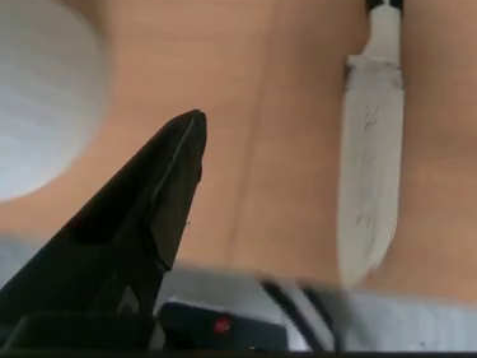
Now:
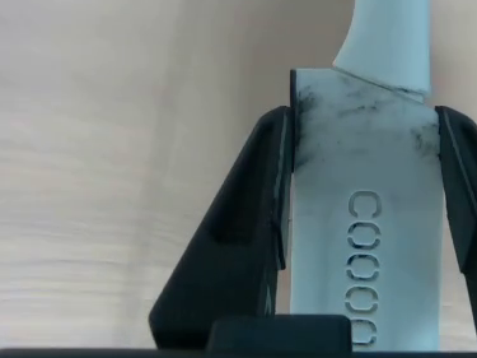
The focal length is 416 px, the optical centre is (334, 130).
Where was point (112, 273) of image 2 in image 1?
[226, 152]
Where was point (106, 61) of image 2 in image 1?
[218, 22]
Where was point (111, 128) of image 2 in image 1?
[223, 64]
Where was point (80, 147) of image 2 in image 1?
[204, 76]
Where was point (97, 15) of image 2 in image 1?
out of view
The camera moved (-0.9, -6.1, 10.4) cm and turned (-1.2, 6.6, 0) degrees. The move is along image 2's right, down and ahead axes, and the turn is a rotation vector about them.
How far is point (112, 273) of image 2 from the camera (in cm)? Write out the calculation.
In image 1: (226, 152)
Lens distortion: small
Corrected for the turn = (226, 152) rotated by (1.2, -6.6, 0) degrees = (173, 144)
Disparity in y = 144 − 273 = -129 px
Pixels from centre = 144 − 130 = 14 px
Depth = (focal length × move down − pixels from centre × move ahead) / disparity = (416 × (-6.1) − 14 × 10.4) / (-129) = (-2537.6 − 145.6) / (-129) = -2683.2 / (-129) = 20.8 cm
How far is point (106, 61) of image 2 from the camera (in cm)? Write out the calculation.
In image 1: (218, 22)
Lens distortion: small
Corrected for the turn = (218, 22) rotated by (1.2, -6.6, 0) degrees = (164, 8)
Disparity in x = 164 − 106 = 58 px
Pixels from centre = 164 − 334 = -170 px
Depth = (focal length × move right − pixels from centre × move ahead) / disparity = (416 × (-0.9) − (-170) × 10.4) / 58 = (-374.4 − (-1768)) / 58 = 1393.6 / 58 = 24.0 cm
